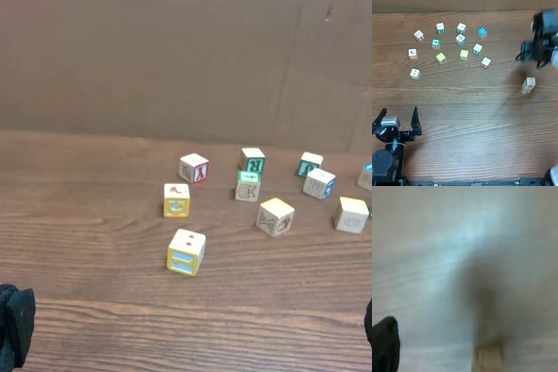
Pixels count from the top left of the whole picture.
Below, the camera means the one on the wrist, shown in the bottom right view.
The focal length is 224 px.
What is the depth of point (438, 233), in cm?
26.1
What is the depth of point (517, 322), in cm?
25.9
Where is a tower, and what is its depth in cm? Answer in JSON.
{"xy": [488, 359], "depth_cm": 23.3}
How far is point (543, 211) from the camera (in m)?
0.27
